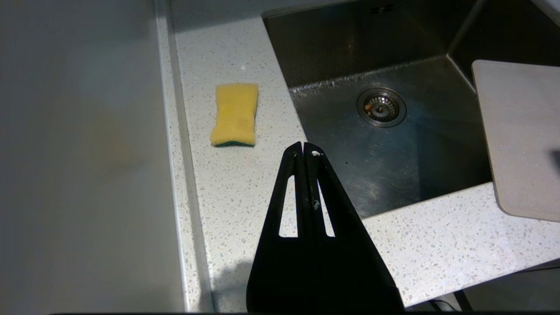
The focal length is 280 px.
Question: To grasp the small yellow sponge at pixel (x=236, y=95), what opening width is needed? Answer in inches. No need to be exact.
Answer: Close to 2 in.

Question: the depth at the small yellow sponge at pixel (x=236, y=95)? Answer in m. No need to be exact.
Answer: Close to 0.39 m.

